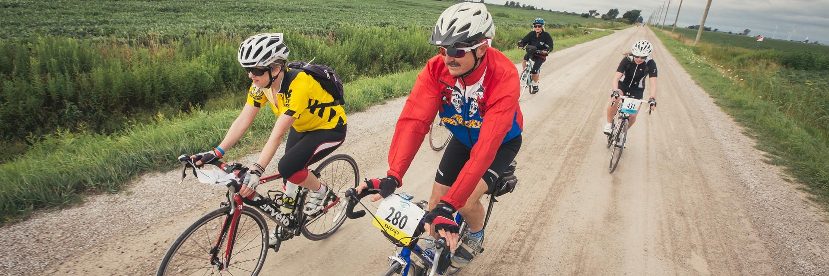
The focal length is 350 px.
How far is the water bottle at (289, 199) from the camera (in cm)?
295.3
